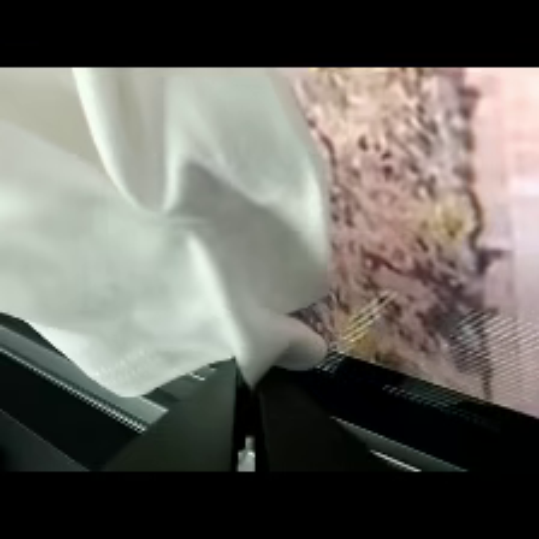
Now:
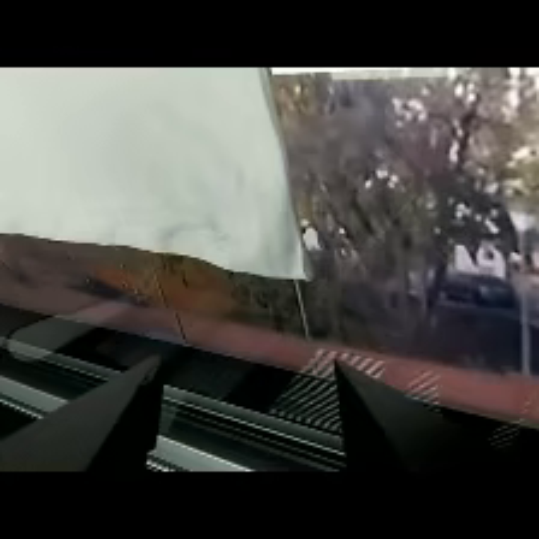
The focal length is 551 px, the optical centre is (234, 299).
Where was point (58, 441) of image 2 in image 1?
on the gripper
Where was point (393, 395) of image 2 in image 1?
on the gripper
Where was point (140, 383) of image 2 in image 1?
on the gripper
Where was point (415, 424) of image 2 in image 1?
on the gripper
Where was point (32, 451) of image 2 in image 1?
on the gripper
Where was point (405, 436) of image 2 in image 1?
on the gripper
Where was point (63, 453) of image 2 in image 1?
on the gripper
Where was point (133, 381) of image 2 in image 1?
on the gripper
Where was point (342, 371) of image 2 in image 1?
on the gripper
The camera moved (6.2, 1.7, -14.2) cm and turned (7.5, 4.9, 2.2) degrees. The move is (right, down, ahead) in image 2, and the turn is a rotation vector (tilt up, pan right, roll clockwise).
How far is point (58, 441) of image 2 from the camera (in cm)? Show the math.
Same point in image 1: it moves with the camera, so can't triangulate
Depth ~ 12.6 cm
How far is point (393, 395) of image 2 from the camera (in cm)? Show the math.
Same point in image 1: it moves with the camera, so can't triangulate
Depth ~ 16.4 cm
